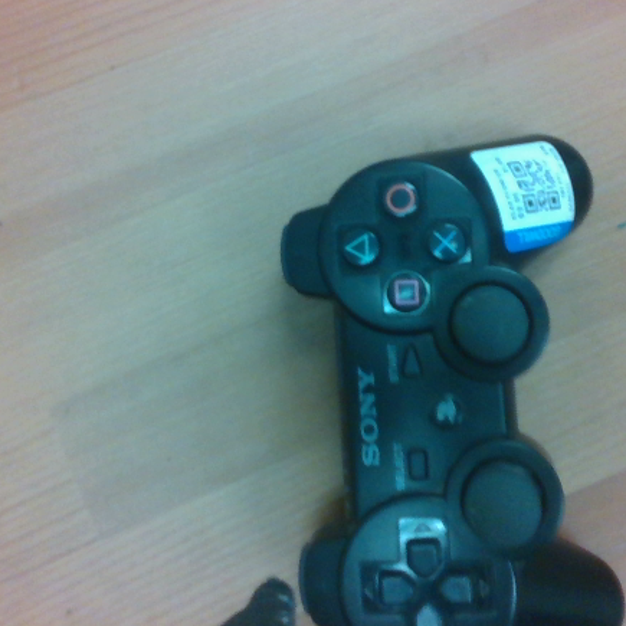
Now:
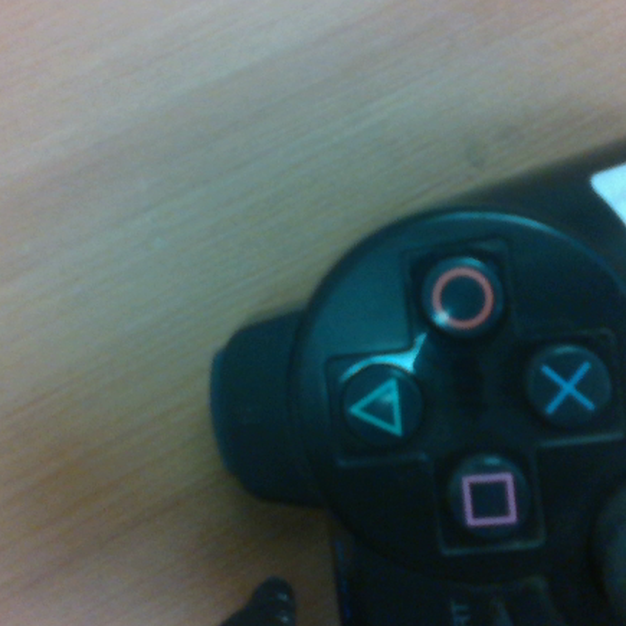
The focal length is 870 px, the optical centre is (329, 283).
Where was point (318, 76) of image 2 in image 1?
[347, 101]
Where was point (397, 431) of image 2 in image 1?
[366, 258]
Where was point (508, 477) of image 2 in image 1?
[416, 282]
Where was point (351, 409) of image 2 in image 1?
[346, 247]
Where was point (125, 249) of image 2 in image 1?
[239, 185]
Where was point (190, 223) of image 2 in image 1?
[274, 174]
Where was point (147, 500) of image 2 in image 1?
[241, 319]
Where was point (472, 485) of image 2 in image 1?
[399, 284]
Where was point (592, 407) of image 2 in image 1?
[455, 252]
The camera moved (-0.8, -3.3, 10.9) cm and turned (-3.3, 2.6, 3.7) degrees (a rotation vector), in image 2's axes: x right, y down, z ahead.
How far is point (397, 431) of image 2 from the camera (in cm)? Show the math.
In image 1: (366, 258)
Lens distortion: small
Without the rotation = (366, 258) rotated by (3.3, -2.6, -3.7) degrees = (323, 207)
Shift in y = 207 - 431 = -224 px
Pixels from centre = 207 - 283 = -76 px
Depth = (focal length · move down - pixels from centre · move ahead) / shift = (870 · (-3.3) - (-76) · 10.9) / (-224) = (-2871 - (-828.4)) / (-224) = -2042.6 / (-224) = 9.1 cm
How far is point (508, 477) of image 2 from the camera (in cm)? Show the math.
In image 1: (416, 282)
Lens distortion: small
Without the rotation = (416, 282) rotated by (3.3, -2.6, -3.7) degrees = (375, 228)
Shift in y = 228 - 477 = -249 px
Pixels from centre = 228 - 283 = -55 px
Depth = (focal length · move down - pixels from centre · move ahead) / shift = (870 · (-3.3) - (-55) · 10.9) / (-249) = (-2871 - (-599.5)) / (-249) = -2271.5 / (-249) = 9.1 cm
